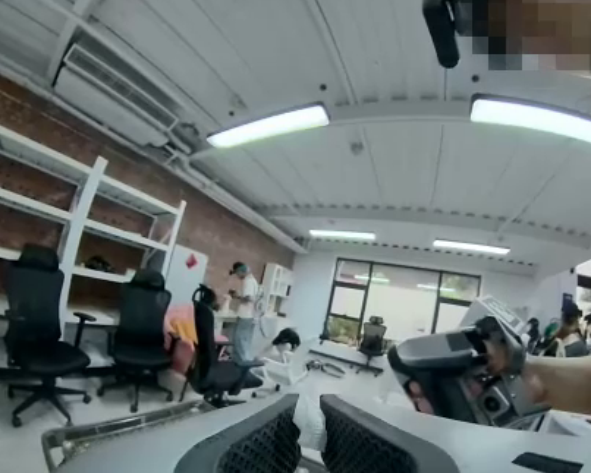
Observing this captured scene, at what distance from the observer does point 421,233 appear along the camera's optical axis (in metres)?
3.563

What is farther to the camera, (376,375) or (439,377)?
(376,375)

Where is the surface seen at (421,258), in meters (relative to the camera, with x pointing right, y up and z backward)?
(2.602, -0.374, -4.210)

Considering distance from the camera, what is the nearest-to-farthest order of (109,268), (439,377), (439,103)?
(439,377) < (439,103) < (109,268)

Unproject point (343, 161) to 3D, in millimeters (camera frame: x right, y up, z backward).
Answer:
(519, 833, -2432)

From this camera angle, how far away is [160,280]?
1897 millimetres

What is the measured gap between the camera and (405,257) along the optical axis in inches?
171.15

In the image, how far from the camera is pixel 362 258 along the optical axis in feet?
15.381

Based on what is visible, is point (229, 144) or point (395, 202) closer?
point (229, 144)

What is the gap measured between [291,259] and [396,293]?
8.276 feet

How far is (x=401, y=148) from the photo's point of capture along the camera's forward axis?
6.497 feet

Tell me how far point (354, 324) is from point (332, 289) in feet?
2.982

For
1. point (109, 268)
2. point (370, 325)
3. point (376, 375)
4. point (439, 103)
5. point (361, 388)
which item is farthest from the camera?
point (370, 325)

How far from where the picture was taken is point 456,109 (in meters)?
1.241

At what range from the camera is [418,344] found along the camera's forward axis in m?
0.159

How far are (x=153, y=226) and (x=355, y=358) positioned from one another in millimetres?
4180

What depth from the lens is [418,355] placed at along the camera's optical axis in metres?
0.151

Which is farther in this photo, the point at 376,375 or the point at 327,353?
the point at 327,353

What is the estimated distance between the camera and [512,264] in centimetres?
332.9

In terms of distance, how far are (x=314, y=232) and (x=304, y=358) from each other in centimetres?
225.5

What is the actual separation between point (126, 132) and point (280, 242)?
3.469 meters

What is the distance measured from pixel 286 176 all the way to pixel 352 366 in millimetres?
3656

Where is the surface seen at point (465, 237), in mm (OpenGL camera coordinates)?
(2800, 94, -3167)
